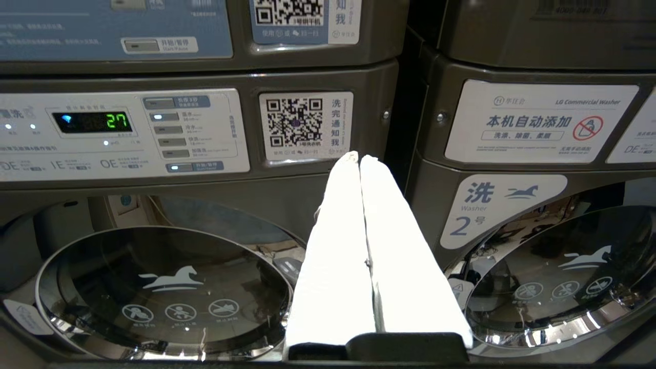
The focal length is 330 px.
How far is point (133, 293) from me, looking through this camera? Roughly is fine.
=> Approximately 57 centimetres.
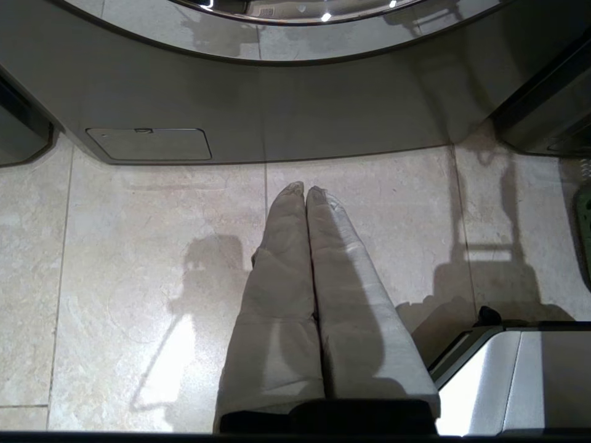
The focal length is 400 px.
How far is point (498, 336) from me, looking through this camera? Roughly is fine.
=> Approximately 40 centimetres.
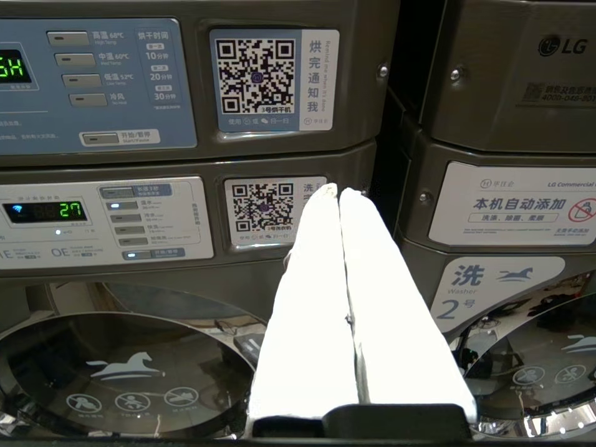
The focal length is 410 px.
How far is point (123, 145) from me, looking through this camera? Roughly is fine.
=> Approximately 35 centimetres.
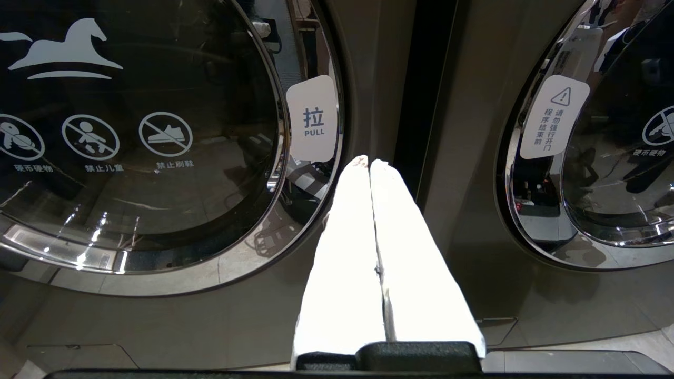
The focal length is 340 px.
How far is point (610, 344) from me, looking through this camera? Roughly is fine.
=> Approximately 78 centimetres.
